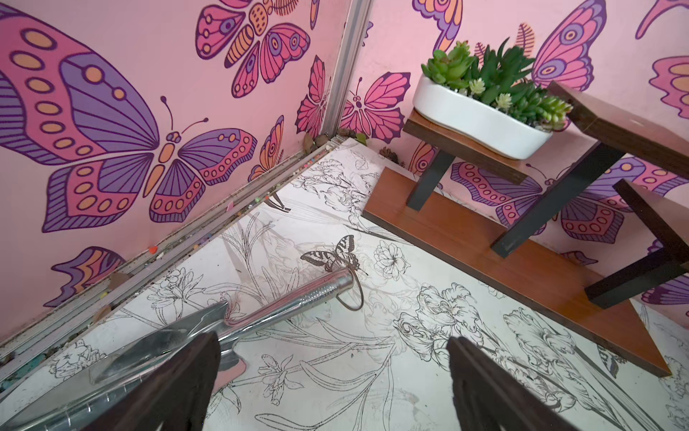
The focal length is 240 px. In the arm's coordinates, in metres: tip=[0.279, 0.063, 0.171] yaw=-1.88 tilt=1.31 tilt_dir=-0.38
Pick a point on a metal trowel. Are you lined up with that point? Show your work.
Metal trowel: pixel (304, 298)
Where the gripper would land if lowered vertically: (283, 423)
Offset right in the image: about 0.005 m
Offset up in the image: about 0.090 m
Image right, in the arm's axes = (cos(yaw), sin(yaw)) = (cos(-1.88), sin(-1.88)) = (-0.304, -0.953)
Image up, in the arm's axes = (-sin(yaw), cos(yaw)) = (0.953, -0.304)
Move = offset right * image right + offset up * image up = 0.005 * (-0.304, -0.953) + 0.090 * (0.953, -0.304) = (0.084, -0.032) m
New position = tip + move = (0.279, 0.063) + (0.084, -0.032) = (0.363, 0.031) m
Length of the move = sqrt(0.084^2 + (-0.032)^2) = 0.090 m
Lined up (within 0.02 m)? 0.090 >= 0.02, so no
